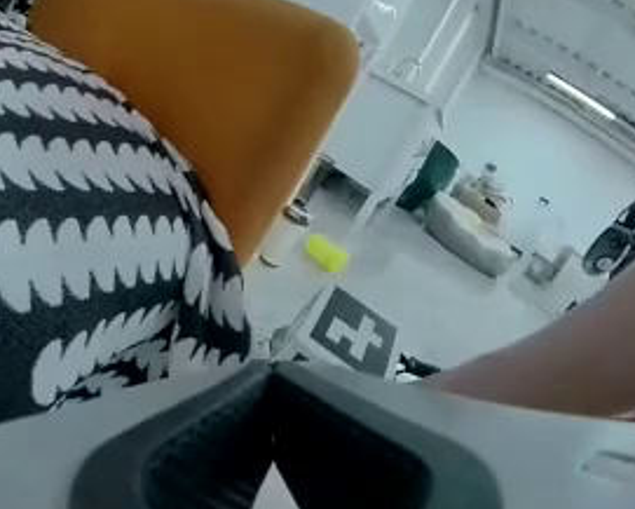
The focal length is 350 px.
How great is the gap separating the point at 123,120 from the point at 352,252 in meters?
1.432

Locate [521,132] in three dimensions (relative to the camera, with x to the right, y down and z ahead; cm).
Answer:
(305.9, -168.4, 469.1)

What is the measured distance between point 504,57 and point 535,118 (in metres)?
1.018

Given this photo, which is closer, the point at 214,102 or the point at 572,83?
the point at 214,102

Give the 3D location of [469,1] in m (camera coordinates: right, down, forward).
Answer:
(1.778, -2.690, 3.141)

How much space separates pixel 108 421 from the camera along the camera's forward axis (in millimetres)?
71

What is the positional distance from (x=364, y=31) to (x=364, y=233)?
1212mm

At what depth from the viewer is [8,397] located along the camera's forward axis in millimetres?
133

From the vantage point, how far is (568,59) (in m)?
4.018

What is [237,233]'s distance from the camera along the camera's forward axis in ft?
1.057

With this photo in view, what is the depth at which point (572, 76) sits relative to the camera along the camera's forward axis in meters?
4.081

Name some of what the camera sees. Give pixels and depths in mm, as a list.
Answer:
- orange sofa [205,78]: 287 mm

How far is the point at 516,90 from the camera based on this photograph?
4.585 metres

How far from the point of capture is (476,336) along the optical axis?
165.8 centimetres

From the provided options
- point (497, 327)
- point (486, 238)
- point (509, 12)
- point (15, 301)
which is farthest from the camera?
point (509, 12)

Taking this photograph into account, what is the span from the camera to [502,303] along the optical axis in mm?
2458

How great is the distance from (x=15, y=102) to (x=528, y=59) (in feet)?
19.602

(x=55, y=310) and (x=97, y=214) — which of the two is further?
(x=97, y=214)
